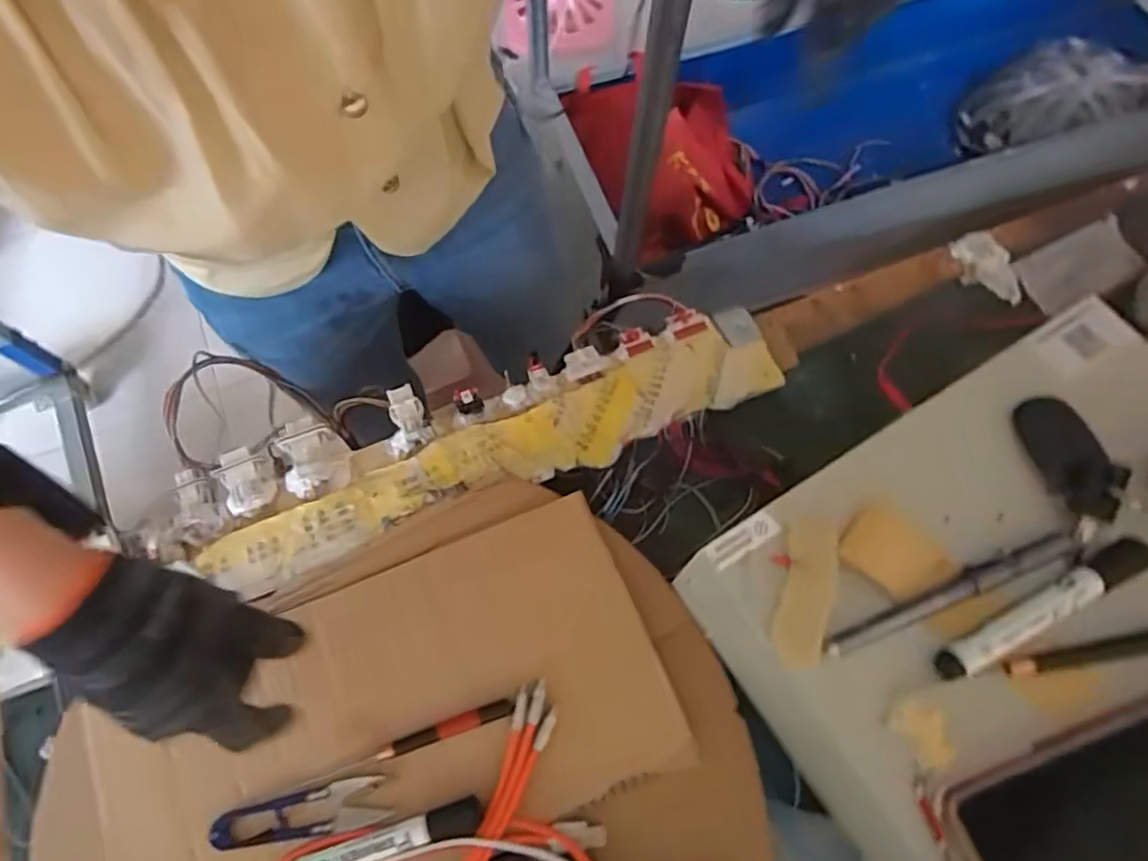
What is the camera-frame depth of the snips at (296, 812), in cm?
43.5
